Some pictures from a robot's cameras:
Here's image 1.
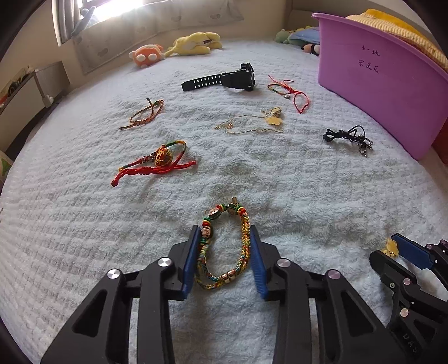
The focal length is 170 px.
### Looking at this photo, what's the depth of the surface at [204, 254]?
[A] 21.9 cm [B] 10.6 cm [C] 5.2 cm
[B]

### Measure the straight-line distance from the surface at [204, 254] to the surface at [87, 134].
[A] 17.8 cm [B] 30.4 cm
[B]

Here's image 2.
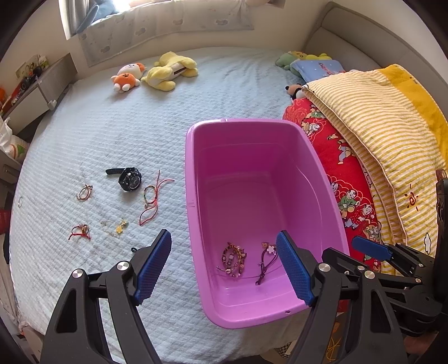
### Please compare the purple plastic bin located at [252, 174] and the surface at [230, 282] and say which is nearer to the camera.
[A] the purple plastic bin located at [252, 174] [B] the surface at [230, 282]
[B]

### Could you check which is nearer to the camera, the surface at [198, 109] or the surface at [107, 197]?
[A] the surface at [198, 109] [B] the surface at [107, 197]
[B]

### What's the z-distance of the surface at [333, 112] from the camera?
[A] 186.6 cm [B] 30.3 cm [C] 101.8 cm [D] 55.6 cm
[B]

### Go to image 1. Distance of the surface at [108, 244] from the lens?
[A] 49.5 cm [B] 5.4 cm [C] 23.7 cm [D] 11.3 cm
[D]

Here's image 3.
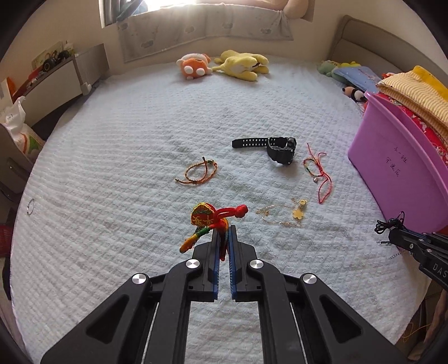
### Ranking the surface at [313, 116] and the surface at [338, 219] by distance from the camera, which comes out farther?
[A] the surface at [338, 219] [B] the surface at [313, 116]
[B]

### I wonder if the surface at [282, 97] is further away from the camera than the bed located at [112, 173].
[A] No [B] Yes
[B]

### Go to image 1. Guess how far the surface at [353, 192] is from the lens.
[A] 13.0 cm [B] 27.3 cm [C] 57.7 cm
[A]

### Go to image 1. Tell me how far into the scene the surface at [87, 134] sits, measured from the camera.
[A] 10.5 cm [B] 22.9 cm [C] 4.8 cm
[B]

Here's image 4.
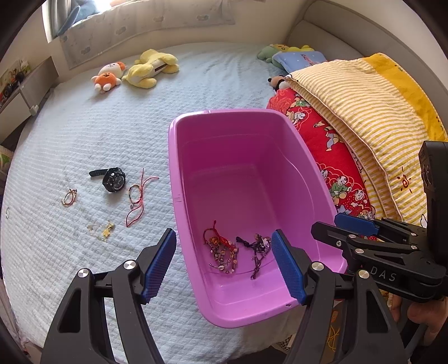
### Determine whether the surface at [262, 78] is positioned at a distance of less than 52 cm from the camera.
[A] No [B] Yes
[A]

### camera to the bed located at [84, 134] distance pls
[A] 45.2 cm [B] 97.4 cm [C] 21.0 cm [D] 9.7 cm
[A]

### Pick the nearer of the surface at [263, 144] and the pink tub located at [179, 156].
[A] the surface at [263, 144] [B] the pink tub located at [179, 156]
[B]

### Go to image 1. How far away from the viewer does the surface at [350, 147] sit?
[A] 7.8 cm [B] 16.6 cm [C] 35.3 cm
[B]

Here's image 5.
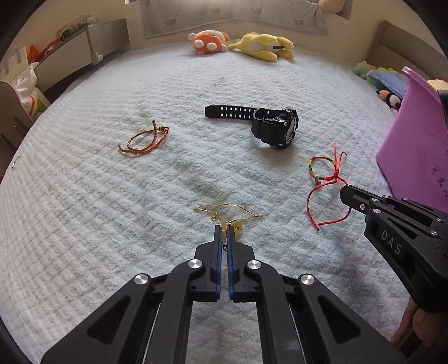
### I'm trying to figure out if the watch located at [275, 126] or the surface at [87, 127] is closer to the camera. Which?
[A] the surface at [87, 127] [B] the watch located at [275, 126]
[B]

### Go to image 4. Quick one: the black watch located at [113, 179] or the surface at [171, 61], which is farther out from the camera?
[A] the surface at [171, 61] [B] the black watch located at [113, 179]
[A]

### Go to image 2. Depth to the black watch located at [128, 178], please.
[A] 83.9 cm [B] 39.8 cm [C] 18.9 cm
[B]

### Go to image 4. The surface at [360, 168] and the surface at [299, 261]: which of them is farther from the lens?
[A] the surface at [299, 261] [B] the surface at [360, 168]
[B]

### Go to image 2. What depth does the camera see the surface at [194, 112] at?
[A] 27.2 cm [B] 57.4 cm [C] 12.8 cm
[B]

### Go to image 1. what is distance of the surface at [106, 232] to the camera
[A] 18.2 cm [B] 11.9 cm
[B]

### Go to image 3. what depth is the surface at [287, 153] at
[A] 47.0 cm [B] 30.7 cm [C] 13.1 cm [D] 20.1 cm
[B]

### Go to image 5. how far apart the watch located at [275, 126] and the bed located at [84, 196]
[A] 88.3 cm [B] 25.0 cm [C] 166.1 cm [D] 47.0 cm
[B]

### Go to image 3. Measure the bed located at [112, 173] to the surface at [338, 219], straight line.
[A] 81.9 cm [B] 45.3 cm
[B]

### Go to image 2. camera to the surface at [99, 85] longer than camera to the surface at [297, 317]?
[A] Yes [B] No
[A]

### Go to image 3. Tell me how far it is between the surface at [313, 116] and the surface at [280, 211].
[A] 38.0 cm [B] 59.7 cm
[A]

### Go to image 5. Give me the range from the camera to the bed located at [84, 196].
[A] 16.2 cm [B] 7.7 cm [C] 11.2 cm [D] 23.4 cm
[A]

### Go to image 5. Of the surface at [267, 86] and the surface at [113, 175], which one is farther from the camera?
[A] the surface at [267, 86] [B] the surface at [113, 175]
[A]

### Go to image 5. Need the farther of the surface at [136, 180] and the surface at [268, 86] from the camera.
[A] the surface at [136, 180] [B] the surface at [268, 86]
[B]

